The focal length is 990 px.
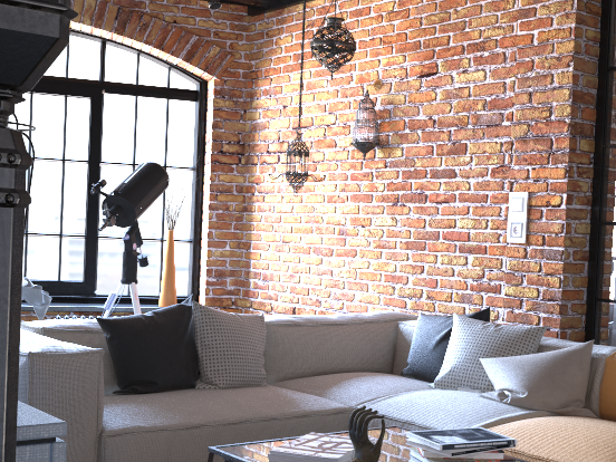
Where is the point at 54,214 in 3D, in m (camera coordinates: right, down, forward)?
(-10.79, -0.67, 43.46)

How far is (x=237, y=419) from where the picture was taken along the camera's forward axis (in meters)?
3.78

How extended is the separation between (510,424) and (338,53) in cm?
284

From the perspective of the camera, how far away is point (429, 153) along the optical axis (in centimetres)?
548

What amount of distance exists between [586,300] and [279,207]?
8.26ft

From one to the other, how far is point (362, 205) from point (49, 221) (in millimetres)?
39124

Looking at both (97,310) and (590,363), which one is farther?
(97,310)

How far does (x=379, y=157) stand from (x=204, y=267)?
1822 mm

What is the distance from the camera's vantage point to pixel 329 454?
9.38 ft

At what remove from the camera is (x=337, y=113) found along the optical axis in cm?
620

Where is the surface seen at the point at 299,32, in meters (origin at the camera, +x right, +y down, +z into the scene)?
(-0.05, -1.30, 6.57)

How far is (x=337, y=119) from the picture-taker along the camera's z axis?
6193mm

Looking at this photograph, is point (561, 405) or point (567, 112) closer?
point (561, 405)

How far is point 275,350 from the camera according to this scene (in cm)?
472

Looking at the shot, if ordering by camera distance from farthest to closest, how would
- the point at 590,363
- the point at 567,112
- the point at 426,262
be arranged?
the point at 426,262, the point at 567,112, the point at 590,363

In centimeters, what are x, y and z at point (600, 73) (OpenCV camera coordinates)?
(143, -77, 475)

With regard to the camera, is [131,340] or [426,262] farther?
[426,262]

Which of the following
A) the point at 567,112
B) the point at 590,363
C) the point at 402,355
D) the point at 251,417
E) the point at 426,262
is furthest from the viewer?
the point at 426,262

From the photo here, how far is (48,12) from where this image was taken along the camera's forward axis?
0.83 metres

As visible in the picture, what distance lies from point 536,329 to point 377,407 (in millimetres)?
818

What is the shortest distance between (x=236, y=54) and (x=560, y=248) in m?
3.20

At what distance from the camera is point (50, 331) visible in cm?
412

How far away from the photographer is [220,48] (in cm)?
697
